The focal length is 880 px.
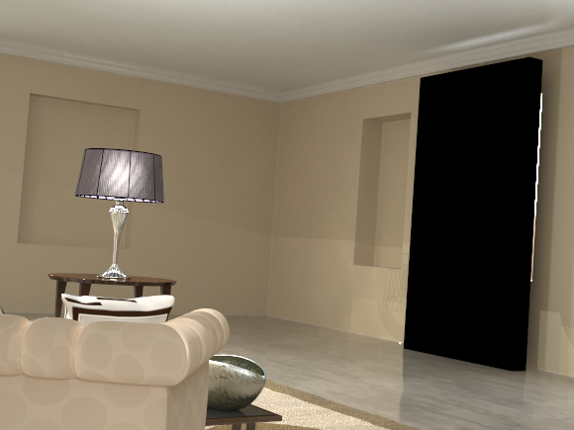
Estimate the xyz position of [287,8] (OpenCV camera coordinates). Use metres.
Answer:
(0.01, -1.42, 6.00)

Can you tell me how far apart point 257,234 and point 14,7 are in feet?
11.5

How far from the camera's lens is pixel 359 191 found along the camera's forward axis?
313 inches

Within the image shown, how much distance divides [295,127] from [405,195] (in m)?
1.75

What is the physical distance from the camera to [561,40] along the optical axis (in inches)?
233

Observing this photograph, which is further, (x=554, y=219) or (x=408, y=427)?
(x=554, y=219)

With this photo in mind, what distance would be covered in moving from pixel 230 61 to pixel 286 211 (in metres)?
1.79

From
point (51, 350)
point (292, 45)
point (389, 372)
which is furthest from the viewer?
point (292, 45)

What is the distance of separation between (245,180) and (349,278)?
5.73ft

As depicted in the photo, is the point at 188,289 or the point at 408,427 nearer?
the point at 408,427

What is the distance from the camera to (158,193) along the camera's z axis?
4793mm

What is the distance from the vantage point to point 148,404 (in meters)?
1.93

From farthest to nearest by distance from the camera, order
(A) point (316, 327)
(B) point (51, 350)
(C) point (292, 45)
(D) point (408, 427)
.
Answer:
(A) point (316, 327) > (C) point (292, 45) > (D) point (408, 427) > (B) point (51, 350)

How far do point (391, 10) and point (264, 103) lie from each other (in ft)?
11.4

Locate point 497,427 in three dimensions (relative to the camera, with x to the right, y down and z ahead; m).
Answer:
(0.93, 0.94, 3.84)

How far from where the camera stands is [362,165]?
7980 mm

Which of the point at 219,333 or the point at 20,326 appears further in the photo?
the point at 219,333

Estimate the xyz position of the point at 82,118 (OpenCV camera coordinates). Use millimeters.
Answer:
(-1900, -907, 8332)

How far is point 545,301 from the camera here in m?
5.94

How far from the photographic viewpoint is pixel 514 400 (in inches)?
181

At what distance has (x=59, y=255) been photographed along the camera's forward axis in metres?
8.08

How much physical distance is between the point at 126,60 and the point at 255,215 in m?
2.04

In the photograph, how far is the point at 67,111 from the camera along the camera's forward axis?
8.26 metres
